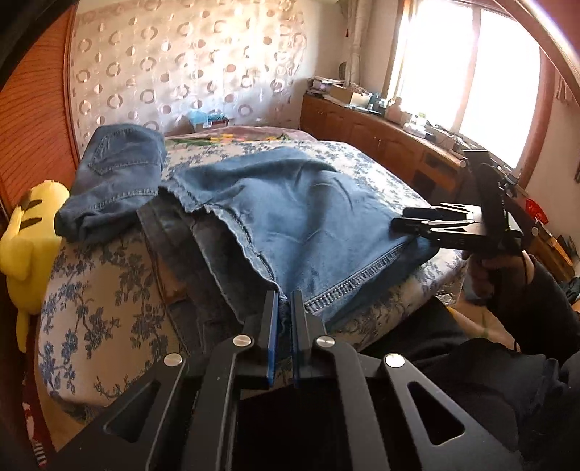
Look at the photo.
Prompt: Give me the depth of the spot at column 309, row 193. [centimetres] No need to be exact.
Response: approx. 24 centimetres

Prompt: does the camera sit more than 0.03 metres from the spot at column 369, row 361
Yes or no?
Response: yes

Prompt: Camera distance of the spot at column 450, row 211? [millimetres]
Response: approx. 215 millimetres

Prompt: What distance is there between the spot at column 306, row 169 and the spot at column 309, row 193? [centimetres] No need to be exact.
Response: approx. 6 centimetres

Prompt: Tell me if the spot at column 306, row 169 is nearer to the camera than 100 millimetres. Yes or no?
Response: no

